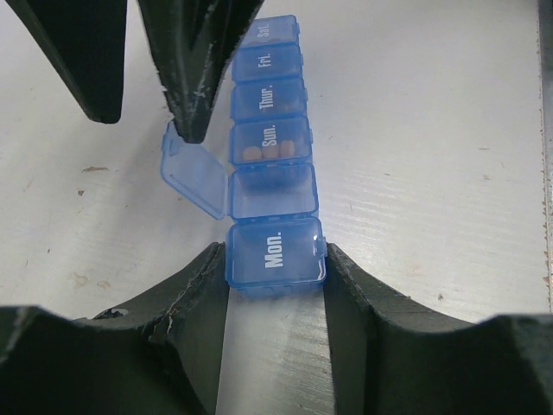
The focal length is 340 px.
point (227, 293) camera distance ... 13.6 centimetres.
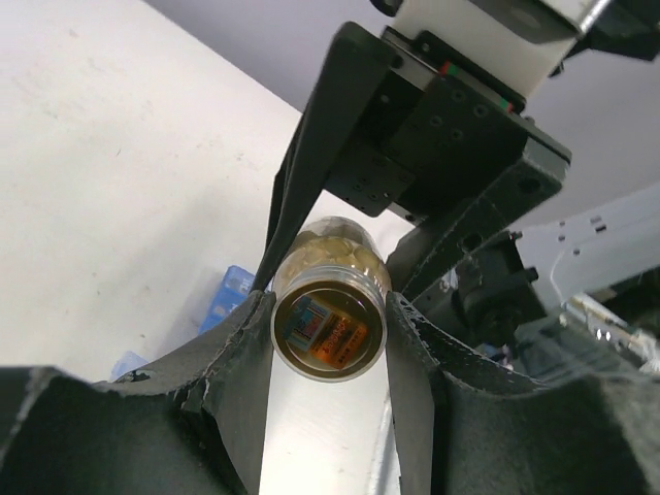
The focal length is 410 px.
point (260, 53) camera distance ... 62.2 centimetres.
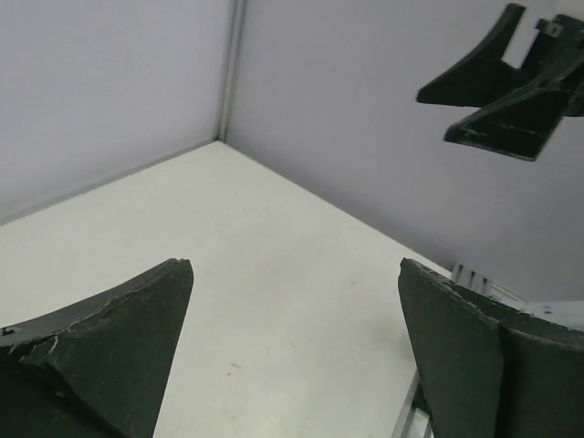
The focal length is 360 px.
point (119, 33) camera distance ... 63.8 centimetres.
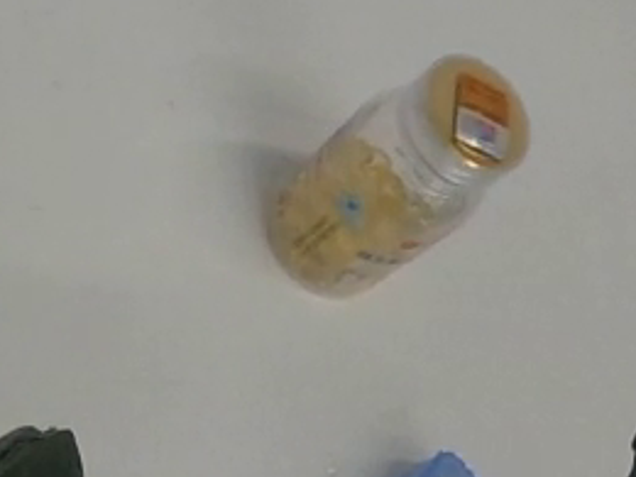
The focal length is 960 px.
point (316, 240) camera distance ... 32.9 centimetres.
